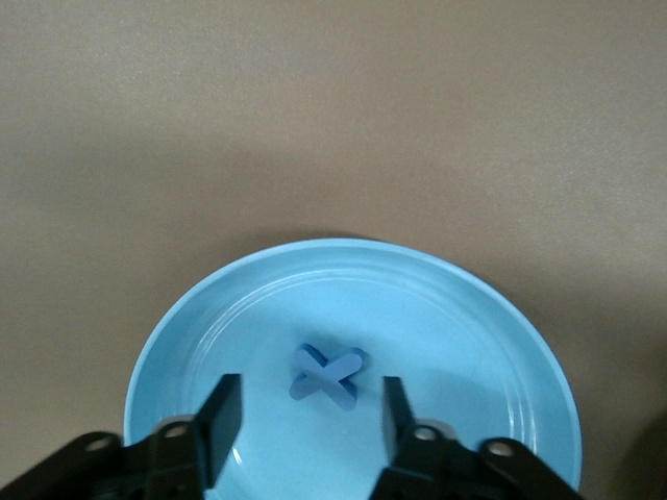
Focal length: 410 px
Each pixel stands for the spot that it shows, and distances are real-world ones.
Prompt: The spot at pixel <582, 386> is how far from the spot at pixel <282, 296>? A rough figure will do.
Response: About 14 cm apart.

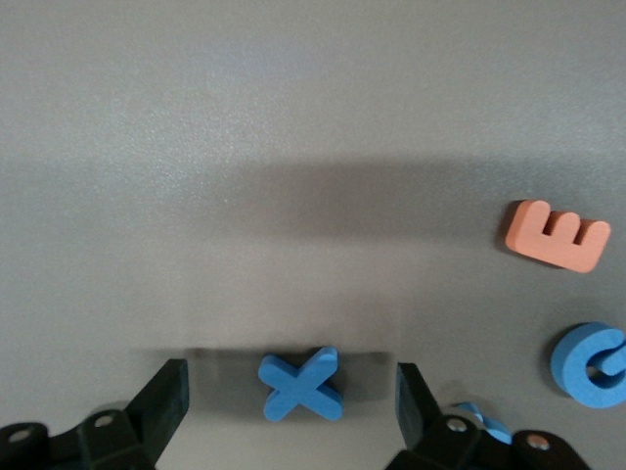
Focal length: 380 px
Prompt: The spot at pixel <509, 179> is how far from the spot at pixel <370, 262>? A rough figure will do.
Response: About 6 cm apart.

